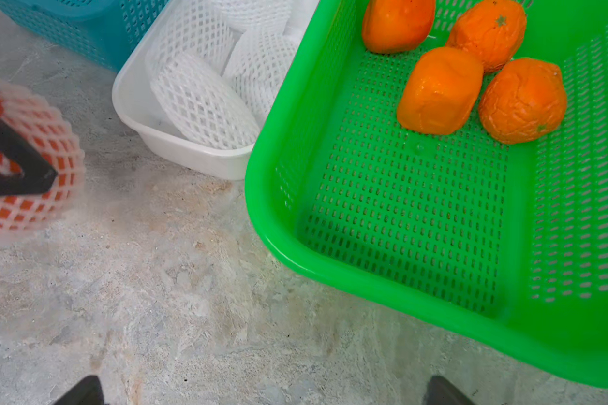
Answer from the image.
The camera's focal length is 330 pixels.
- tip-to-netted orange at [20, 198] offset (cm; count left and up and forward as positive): (+14, +1, +10)
